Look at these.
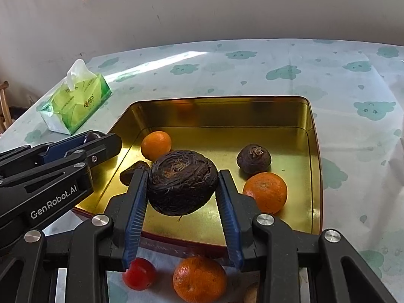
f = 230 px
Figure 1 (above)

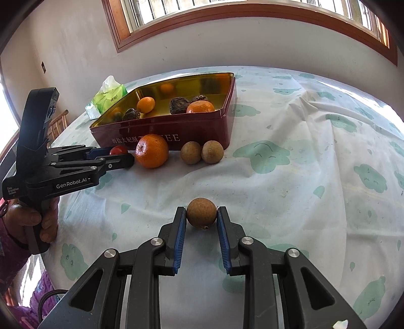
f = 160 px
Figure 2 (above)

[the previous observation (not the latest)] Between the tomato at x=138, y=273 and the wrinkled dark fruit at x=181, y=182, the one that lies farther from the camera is the tomato.
